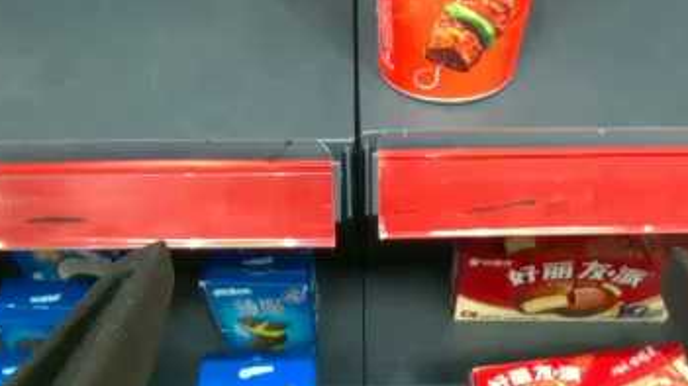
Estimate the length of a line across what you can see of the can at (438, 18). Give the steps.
True size ≈ 6.6 cm
Edges: (379, 18), (526, 18)
Size in the image = 526 - 379 = 147 px
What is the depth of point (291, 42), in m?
0.334
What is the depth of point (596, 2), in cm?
35.9
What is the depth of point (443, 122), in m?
0.300
